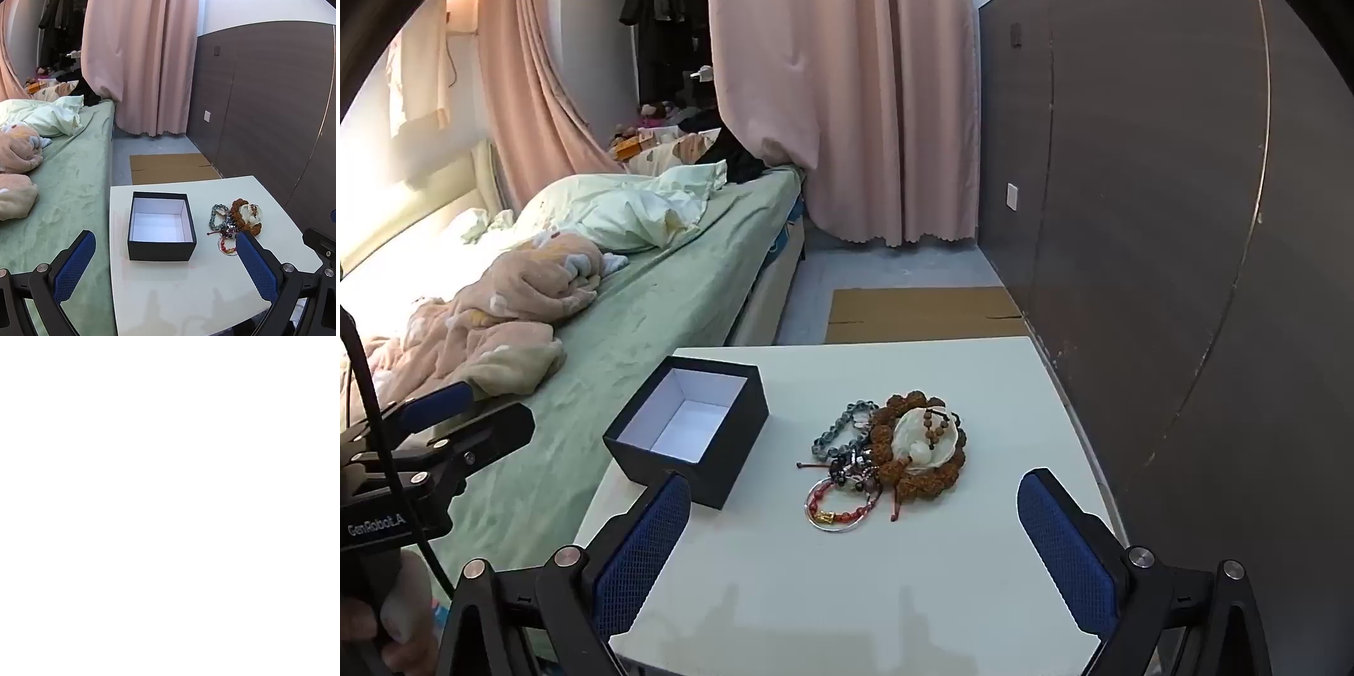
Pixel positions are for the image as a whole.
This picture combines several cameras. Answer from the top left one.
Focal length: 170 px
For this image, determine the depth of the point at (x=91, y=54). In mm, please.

I'd estimate 1074 mm.

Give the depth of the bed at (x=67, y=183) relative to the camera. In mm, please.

Roughly 395 mm.

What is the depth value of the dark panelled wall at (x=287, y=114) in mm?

Depth: 647 mm.

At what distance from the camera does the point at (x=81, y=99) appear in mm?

982 mm, roughly.

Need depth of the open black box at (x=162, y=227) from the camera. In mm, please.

Approximately 316 mm.

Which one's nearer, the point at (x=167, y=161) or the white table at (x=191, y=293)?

The white table at (x=191, y=293) is in front.

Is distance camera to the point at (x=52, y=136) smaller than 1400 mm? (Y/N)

Y

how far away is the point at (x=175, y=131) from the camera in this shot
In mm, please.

Maybe 1807 mm.

